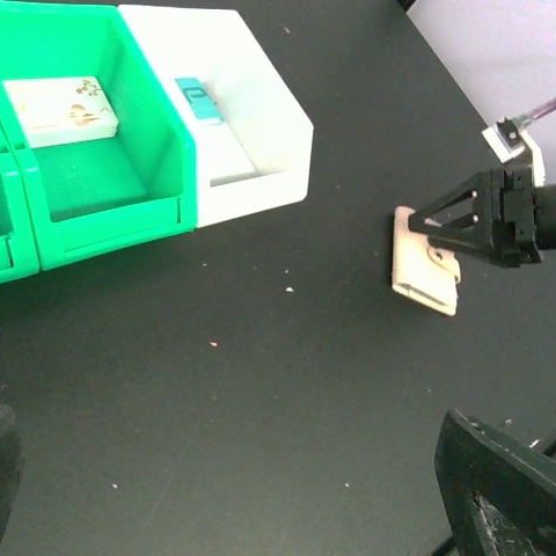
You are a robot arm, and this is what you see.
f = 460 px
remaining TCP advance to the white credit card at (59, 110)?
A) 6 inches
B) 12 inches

B

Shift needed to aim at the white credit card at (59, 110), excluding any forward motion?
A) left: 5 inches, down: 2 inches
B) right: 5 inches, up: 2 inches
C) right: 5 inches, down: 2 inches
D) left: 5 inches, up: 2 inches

D

